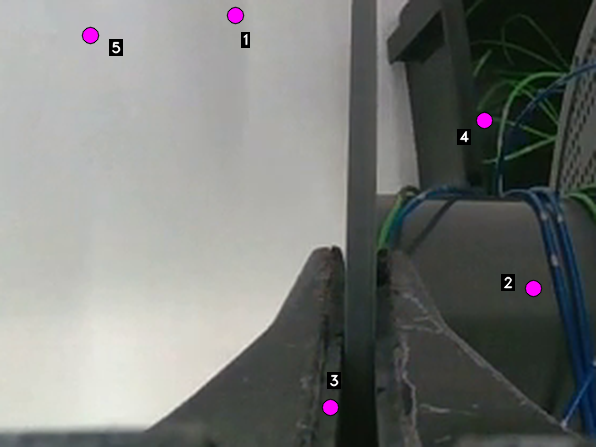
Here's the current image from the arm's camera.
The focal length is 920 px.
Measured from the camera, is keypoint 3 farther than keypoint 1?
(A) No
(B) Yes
(A)
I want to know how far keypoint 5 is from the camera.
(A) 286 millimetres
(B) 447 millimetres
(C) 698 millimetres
(B)
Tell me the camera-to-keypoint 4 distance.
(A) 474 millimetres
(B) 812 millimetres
(A)
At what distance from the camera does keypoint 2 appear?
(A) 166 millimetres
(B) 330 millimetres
(A)
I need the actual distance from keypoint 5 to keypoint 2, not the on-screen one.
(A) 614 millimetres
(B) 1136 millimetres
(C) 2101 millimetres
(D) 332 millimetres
(D)
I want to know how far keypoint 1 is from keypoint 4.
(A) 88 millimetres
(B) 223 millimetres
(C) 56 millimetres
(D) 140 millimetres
(D)
